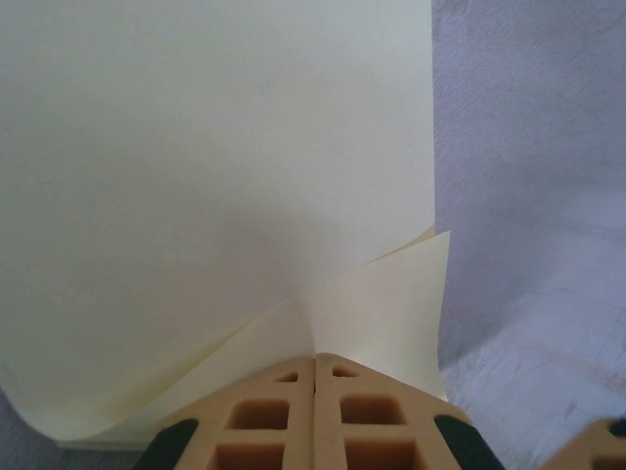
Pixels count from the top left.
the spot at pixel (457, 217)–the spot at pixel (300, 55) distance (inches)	2.9
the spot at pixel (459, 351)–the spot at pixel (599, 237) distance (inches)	5.8
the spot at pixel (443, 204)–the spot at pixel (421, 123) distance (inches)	1.1
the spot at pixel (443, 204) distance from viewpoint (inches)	4.5
